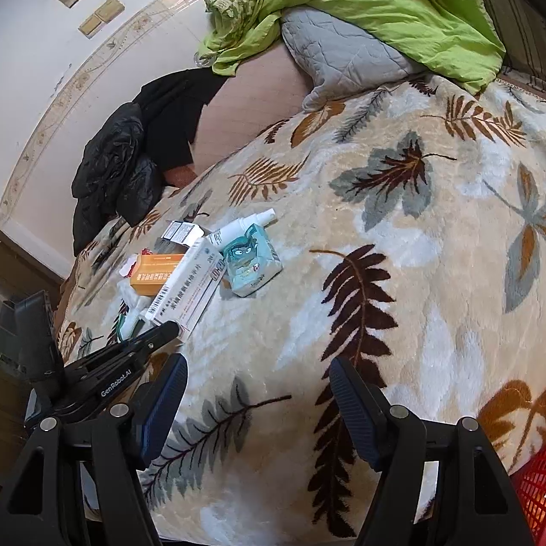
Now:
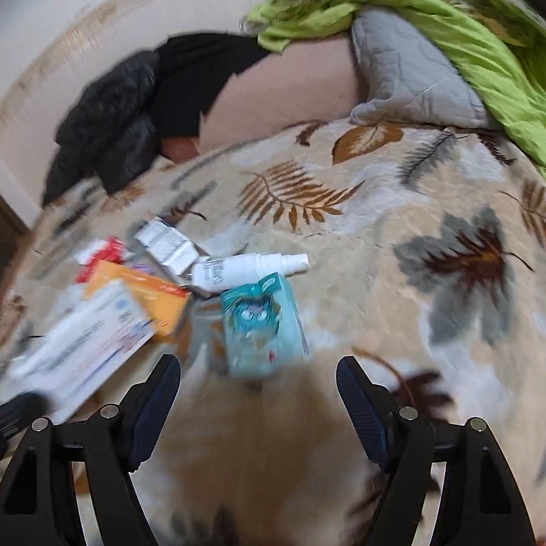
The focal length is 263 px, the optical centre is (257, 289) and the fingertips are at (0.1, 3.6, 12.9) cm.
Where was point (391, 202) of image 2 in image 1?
[326, 156]
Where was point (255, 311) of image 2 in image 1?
[244, 249]
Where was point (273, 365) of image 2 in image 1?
[257, 273]
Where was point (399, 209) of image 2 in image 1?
[331, 158]
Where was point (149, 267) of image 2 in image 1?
[174, 250]
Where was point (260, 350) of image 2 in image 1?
[247, 266]
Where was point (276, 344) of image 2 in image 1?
[256, 260]
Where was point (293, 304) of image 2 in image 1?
[265, 236]
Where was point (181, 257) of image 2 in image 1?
[192, 235]
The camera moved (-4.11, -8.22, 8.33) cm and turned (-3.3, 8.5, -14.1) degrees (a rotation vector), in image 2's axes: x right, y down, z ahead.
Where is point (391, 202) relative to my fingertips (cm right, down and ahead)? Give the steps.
In image 1: (326, 156)
Lens distortion: significant, but it mostly cancels in the depth
With the camera's turn undone = (326, 156) rotated by (3.3, -8.5, 14.1) degrees = (319, 158)
Shift in x = 319 - 391 = -72 px
Pixels from centre = 319 - 257 = 62 px
Depth = (focal length × move right - pixels from centre × move ahead) / shift = (263 × (-4.11) - 62 × 8.33) / (-72) = (-1080.93 - 516.46) / (-72) = -1597.39 / (-72) = 22.2 cm
Right of the camera ≈ 13.0 cm
Down from the camera ≈ -8.5 cm
Offset = (right, down, depth) - fingertips = (13.0, -8.5, 22.2) - (0.1, 3.6, 12.9) = (12.9, -12.1, 9.3) cm
Would the fingertips close on that exact spot? no
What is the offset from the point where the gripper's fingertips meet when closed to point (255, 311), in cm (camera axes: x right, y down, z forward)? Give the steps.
In image 1: (244, 249)
Lens distortion: small
With the camera's turn undone = (244, 249) rotated by (3.3, -8.5, 14.1) degrees = (217, 226)
Shift in y = 226 - 311 = -85 px
Pixels from centre = 226 - 289 = -63 px
Depth = (focal length × move down - pixels from centre × move ahead) / shift = (263 × (-8.22) - (-63) × 8.33) / (-85) = (-2161.86 - (-524.79)) / (-85) = -1637.07 / (-85) = 19.3 cm
Right of the camera = (x - centre x) × depth / focal length = (255 - 257) × 19.3 / 263 = -0.1 cm
Down from the camera = (y - centre y) × depth / focal length = (311 - 289) × 19.3 / 263 = 1.6 cm
Offset = (right, down, depth) - fingertips = (-0.1, 1.6, 19.3) - (0.1, 3.6, 12.9) = (-0.2, -2.0, 6.4) cm
Would the fingertips close on that exact spot? no
